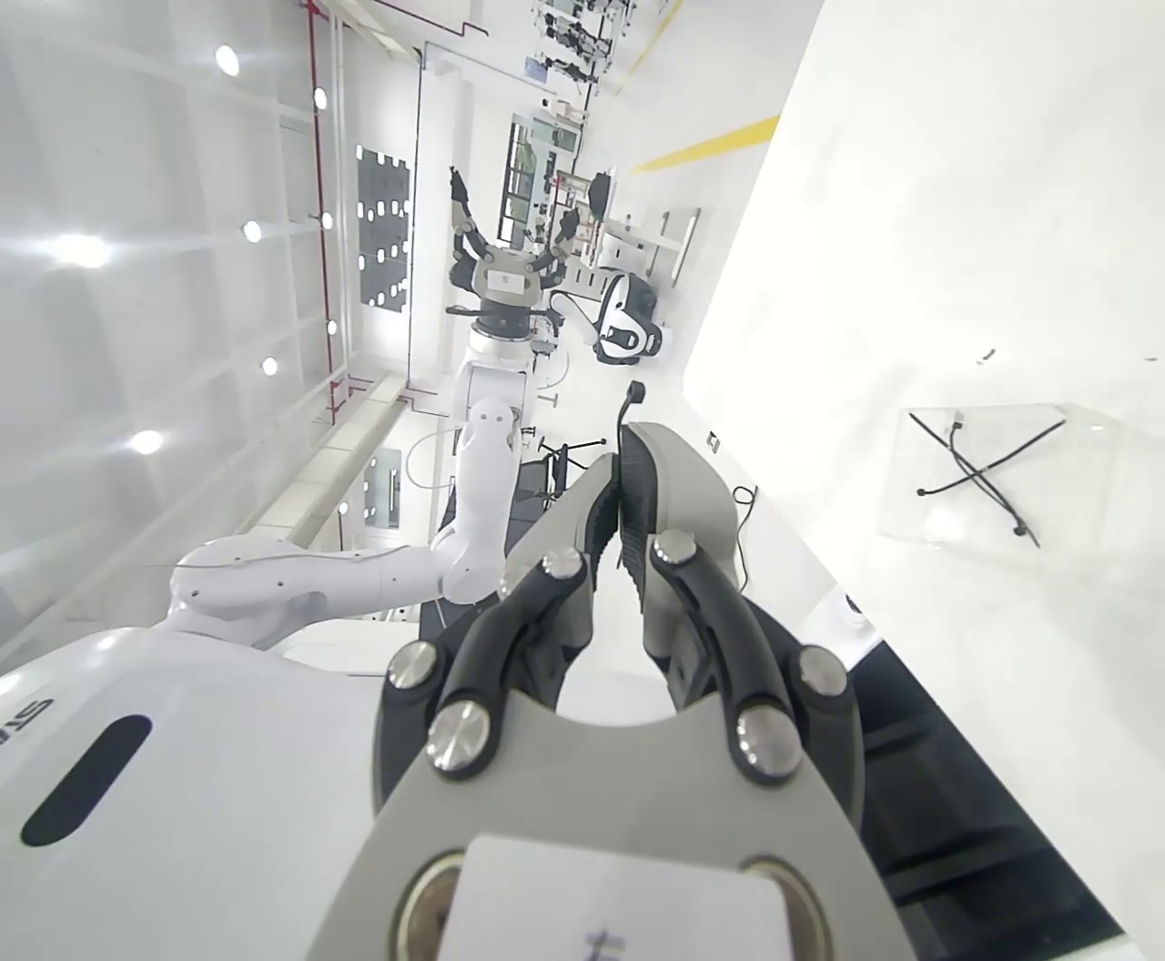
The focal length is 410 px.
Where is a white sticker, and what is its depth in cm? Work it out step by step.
Position in the image: (528, 899)
Edges: (455, 898), (782, 898)
Size in pixels = 782 - 455 = 327 px
Physical size ~ 3.6 cm
Depth = focal length * physical size / size in pixels = 410 * 3.6 / 327 = 4.5 cm
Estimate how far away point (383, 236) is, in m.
6.167
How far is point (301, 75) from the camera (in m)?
5.207
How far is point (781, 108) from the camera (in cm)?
180.5
